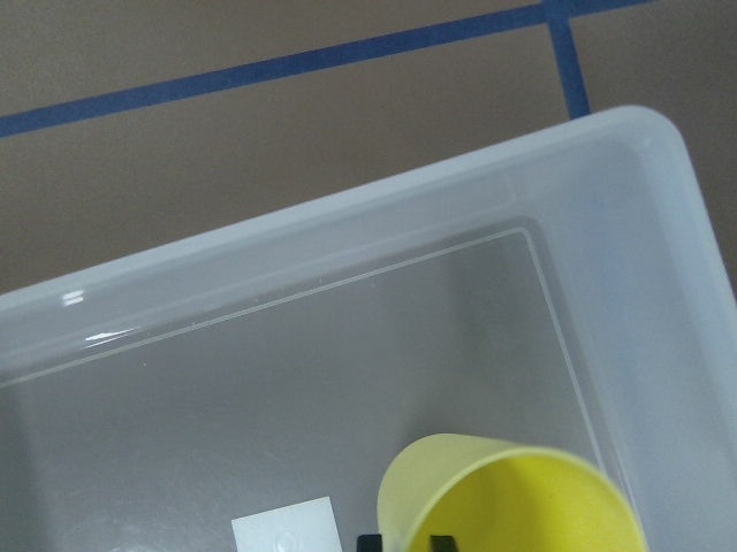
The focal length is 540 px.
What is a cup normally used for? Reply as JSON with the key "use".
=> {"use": "holding drinks"}
Distance from camera: which is greater, the yellow cup at [517, 506] or the spot at pixel [220, 23]?
=> The spot at pixel [220, 23].
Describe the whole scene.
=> A translucent plastic bin sits on a brown surface marked with strips of blue tape. Inside it are a yellow cup tipped on its side and a flat white square. Dark gripper tips show at the bottom edge.
Quick one: depth of the spot at pixel [433, 275]?
=> 24.4cm.
How far away does the spot at pixel [265, 115] sit from the point where this was shot?
=> 25.1cm.
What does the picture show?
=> A yellow cup lies on its side in a translucent plastic bin, next to a small white square.
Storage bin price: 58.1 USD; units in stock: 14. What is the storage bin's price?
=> 58.1 USD
